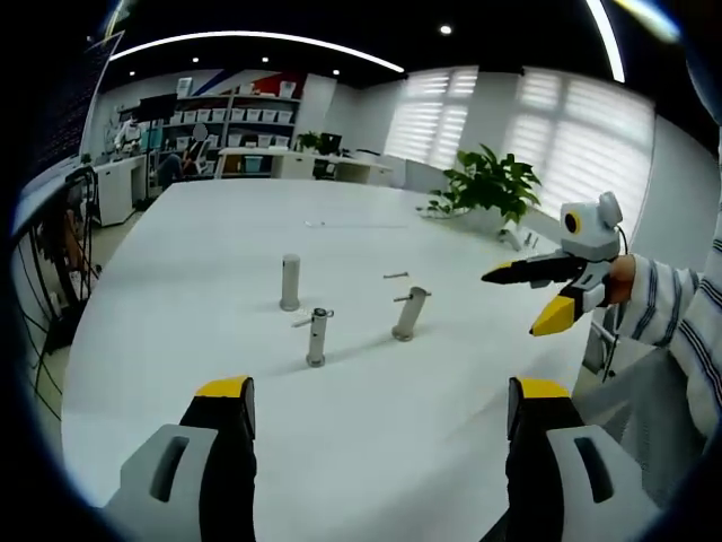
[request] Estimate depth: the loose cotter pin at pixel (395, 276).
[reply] 40.7 centimetres.
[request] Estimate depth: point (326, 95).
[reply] 402.9 centimetres.
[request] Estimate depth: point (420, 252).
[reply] 53.4 centimetres.
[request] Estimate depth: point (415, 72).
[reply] 304.0 centimetres.
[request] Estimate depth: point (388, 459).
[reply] 14.9 centimetres.
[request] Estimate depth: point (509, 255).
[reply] 73.5 centimetres.
